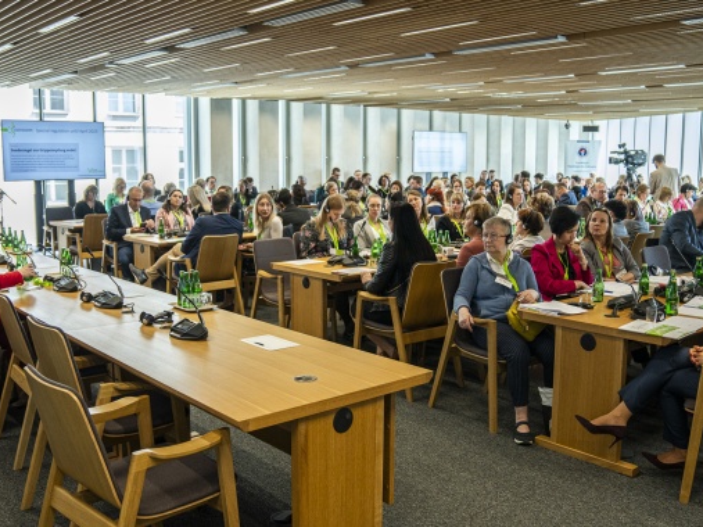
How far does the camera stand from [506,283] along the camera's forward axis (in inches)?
188

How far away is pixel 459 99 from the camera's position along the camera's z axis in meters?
15.7

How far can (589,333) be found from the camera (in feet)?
13.2

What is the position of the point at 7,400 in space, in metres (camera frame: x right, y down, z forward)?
(-1.93, 0.77, 4.31)

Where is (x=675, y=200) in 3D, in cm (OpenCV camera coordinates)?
(563, -109, 1338)

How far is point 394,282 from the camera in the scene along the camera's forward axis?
5.39 meters

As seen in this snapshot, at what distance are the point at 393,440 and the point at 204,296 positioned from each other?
1.62 m

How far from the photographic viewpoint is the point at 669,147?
73.8 ft

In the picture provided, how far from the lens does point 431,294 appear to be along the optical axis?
5.32m

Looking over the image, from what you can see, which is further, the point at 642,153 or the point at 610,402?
the point at 642,153

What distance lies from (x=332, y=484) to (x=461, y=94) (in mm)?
12758

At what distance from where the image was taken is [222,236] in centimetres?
705

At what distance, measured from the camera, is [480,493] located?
3768mm

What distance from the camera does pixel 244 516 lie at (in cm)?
349

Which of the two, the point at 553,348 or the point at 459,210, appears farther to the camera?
the point at 459,210

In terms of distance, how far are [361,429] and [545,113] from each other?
1865 cm

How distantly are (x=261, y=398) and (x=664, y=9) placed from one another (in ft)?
17.2

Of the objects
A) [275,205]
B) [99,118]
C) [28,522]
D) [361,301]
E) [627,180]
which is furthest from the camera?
[627,180]

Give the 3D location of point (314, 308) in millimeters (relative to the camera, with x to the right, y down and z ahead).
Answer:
(-295, 355, 6065)

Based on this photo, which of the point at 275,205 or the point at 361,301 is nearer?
the point at 361,301

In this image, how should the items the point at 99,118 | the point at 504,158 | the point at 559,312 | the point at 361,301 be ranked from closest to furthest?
the point at 559,312
the point at 361,301
the point at 99,118
the point at 504,158

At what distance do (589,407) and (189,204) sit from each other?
7.70 meters

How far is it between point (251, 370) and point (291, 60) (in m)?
7.10
